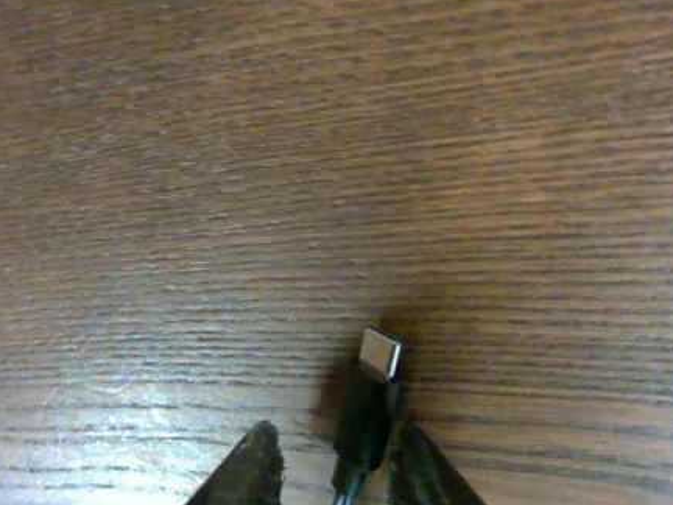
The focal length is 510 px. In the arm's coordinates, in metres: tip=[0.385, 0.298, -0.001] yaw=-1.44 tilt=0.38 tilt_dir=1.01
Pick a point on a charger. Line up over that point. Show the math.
Charger: pixel (374, 373)
Going straight down, the gripper lands at: (343, 443)
Offset right in the picture ~ 0.006 m
Offset up in the picture ~ 0.014 m
Picture right, in the arm's axes = (cos(yaw), sin(yaw)) = (cos(-1.44), sin(-1.44)) = (0.130, -0.991)
Picture up, in the arm's axes = (-sin(yaw), cos(yaw)) = (0.991, 0.130)
Move = offset right * picture right + offset up * picture up = 0.006 * (0.130, -0.991) + 0.014 * (0.991, 0.130) = (0.015, -0.004) m
New position = tip + move = (0.385, 0.298) + (0.015, -0.004) = (0.400, 0.294) m
Length of the move = sqrt(0.015**2 + (-0.004)**2) = 0.016 m
Lined up already (within 0.02 m)? 0.016 < 0.02, so yes
